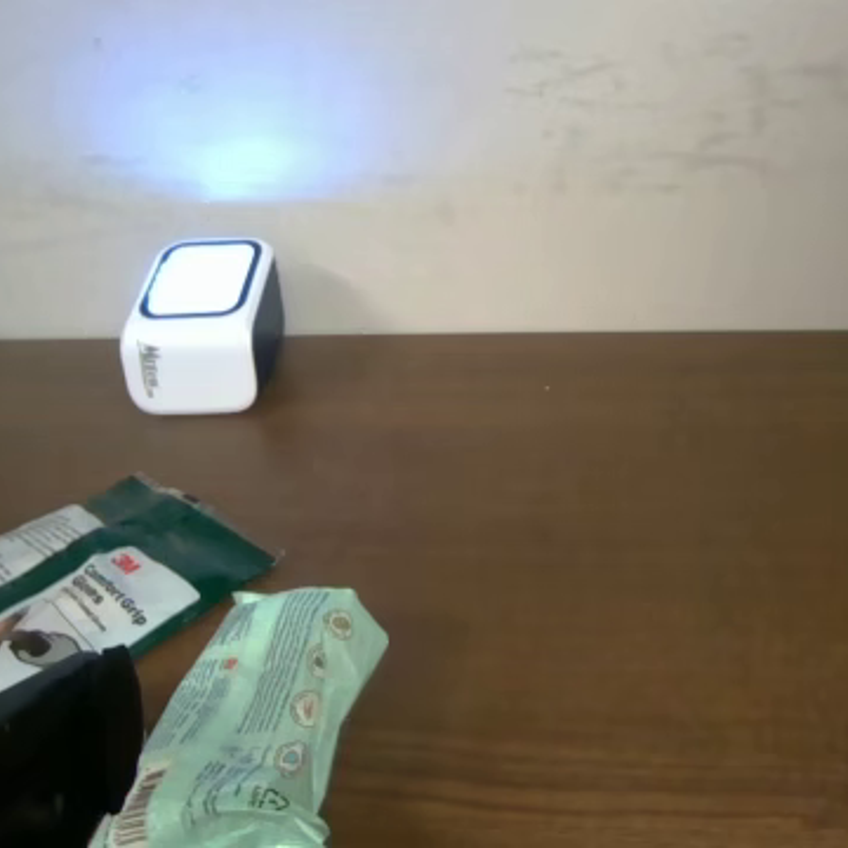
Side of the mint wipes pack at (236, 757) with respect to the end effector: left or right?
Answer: In this image, the mint wipes pack at (236, 757) sits on the gripper's left.
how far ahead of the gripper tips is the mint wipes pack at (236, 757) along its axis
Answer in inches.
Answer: The mint wipes pack at (236, 757) lies ahead of the gripper tips, along the gripper axis, by 4.1 inches.
